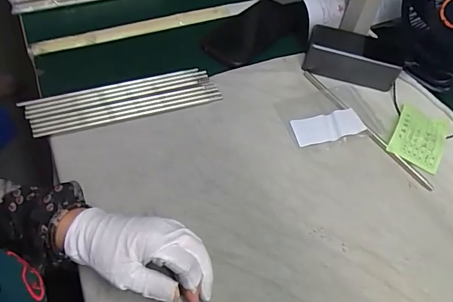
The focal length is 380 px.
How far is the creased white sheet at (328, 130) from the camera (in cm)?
49.7
